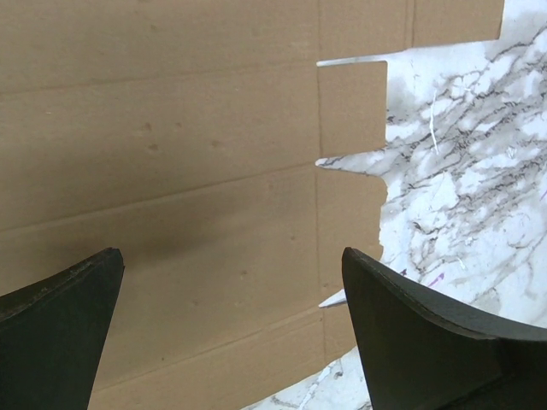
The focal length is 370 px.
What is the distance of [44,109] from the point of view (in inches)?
5.28

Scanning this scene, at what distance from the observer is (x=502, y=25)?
22.9cm

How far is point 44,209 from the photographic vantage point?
144mm

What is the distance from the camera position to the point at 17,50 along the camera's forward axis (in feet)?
0.411

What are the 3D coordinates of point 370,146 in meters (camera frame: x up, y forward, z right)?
(0.033, 0.210, 0.054)

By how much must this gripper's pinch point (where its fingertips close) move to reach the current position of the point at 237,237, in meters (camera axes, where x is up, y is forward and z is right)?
(0.004, 0.041, -0.001)

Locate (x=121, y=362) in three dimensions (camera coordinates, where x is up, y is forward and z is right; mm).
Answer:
(-79, 179, -76)

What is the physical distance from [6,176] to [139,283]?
72 mm

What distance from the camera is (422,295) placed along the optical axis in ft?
0.319

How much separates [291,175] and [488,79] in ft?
0.477

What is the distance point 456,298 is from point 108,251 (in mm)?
263

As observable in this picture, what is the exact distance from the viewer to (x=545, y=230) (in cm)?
32.2

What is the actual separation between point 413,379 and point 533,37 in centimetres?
25.0

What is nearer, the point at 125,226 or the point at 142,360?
the point at 125,226

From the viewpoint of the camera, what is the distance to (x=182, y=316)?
0.187 metres

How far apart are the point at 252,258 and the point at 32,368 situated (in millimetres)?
123

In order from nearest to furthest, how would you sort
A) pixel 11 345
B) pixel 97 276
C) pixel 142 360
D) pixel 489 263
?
pixel 11 345
pixel 97 276
pixel 142 360
pixel 489 263

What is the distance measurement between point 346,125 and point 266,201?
0.193ft

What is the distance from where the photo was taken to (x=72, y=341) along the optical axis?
10.2 centimetres

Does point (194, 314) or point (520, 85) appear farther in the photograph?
point (520, 85)

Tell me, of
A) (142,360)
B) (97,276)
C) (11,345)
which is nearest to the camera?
(11,345)

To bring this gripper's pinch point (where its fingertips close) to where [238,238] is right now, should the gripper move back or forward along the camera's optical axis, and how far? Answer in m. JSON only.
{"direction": "forward", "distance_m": 0.041}

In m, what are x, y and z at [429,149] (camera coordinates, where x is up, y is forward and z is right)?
(0.034, 0.232, 0.095)

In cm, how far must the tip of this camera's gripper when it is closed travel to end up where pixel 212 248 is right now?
3.8

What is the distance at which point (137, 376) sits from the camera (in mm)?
186

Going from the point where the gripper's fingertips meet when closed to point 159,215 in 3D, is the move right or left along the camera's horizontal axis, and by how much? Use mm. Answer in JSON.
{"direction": "left", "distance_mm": 35}

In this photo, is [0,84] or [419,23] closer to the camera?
[0,84]
